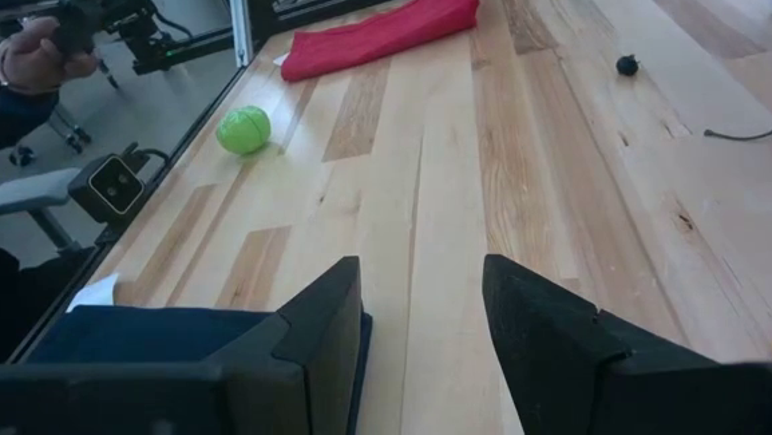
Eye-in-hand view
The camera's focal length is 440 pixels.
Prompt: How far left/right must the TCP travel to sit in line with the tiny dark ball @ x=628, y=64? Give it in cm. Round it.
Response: 18cm right

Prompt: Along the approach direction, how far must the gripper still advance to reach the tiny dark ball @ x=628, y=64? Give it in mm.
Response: 247mm

